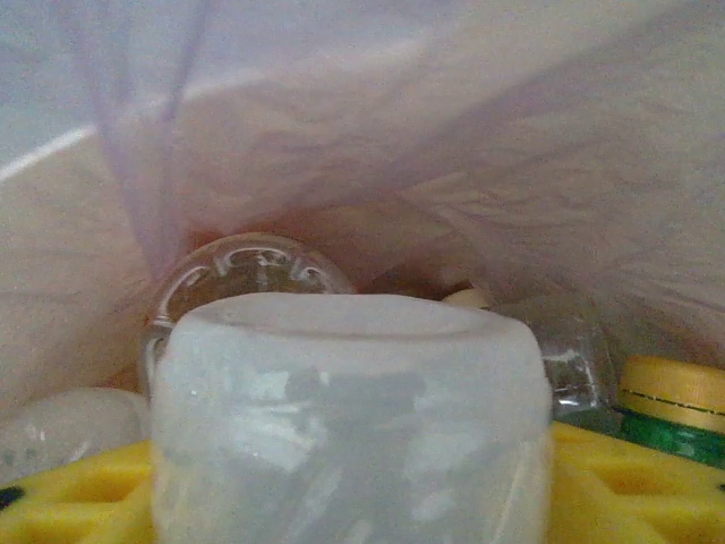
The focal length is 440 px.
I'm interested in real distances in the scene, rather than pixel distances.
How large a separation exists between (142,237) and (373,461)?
96mm

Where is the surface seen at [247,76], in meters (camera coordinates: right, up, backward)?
(-0.024, 0.040, -0.089)

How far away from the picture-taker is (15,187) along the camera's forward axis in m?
0.09

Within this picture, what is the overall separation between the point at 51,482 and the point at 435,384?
5.9 centimetres

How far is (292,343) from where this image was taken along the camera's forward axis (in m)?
0.06

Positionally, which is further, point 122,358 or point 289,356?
point 122,358

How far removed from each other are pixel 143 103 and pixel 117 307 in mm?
74

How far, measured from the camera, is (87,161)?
0.301 feet

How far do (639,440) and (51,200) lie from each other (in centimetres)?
16.5

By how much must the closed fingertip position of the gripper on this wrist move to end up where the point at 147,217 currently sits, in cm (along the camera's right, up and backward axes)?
(-5.8, 5.0, -2.3)

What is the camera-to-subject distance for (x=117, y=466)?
7.1cm

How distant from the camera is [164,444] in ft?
0.21

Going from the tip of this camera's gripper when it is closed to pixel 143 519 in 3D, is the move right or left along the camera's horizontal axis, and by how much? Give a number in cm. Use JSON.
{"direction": "left", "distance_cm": 3.1}

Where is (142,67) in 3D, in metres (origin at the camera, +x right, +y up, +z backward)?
(-0.041, 0.038, -0.081)

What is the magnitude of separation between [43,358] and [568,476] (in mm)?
134

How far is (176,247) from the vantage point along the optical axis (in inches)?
5.23

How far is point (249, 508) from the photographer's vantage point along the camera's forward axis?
0.06 metres

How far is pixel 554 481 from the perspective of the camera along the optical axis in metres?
0.07

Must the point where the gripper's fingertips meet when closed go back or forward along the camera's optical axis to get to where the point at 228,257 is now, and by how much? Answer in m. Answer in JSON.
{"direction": "forward", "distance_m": 0.025}

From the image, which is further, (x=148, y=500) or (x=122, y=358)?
(x=122, y=358)

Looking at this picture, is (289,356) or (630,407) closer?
(289,356)

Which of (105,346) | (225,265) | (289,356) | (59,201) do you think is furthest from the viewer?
(105,346)

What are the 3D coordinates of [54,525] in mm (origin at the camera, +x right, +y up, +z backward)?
(-41, -33, -58)

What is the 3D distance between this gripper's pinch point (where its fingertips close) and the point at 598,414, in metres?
0.09

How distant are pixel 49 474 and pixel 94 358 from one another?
82 mm

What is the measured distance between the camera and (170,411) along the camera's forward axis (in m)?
0.07

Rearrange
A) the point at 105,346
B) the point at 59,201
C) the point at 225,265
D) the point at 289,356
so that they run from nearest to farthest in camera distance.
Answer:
the point at 289,356 < the point at 59,201 < the point at 225,265 < the point at 105,346
